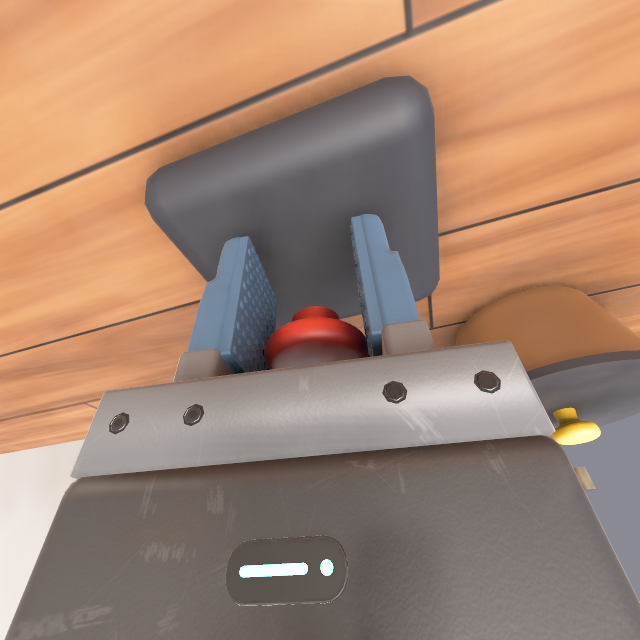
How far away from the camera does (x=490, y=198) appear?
156mm

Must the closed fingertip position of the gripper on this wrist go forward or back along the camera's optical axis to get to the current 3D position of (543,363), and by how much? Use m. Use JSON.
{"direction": "forward", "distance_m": 0.039}

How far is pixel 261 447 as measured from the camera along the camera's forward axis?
61mm

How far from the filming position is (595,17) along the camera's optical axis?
0.105 meters

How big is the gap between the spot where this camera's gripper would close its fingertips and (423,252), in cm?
5.5

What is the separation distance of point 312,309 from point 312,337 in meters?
0.020

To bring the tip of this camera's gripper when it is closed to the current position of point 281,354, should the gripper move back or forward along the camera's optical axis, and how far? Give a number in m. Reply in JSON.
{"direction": "back", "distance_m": 0.025}

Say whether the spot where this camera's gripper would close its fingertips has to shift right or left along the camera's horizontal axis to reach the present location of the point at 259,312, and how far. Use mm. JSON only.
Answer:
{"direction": "left", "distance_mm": 18}

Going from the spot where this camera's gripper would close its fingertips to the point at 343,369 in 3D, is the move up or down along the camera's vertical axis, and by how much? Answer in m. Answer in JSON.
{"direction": "down", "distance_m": 0.034}

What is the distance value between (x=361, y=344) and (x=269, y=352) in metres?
0.031

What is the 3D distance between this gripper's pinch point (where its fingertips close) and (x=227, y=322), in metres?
0.050

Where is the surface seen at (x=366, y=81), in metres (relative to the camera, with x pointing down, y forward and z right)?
(-0.089, 0.116, 0.017)

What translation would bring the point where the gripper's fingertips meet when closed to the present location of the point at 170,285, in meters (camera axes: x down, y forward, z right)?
(0.002, 0.065, -0.089)

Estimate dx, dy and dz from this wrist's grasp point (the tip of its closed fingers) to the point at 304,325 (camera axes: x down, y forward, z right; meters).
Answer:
(0.025, -0.030, 0.000)

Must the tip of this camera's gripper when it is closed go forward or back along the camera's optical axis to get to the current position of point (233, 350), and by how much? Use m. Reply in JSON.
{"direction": "back", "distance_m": 0.042}

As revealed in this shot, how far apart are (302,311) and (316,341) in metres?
0.021

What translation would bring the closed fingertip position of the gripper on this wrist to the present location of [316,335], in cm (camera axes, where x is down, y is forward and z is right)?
(2.8, -3.1, 0.3)

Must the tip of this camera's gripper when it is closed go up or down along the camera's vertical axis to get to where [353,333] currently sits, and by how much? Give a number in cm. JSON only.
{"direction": "down", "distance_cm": 2.8}

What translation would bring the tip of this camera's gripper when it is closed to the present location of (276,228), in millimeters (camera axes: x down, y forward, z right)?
(-15, 0, -14)

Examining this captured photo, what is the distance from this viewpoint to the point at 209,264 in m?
0.143
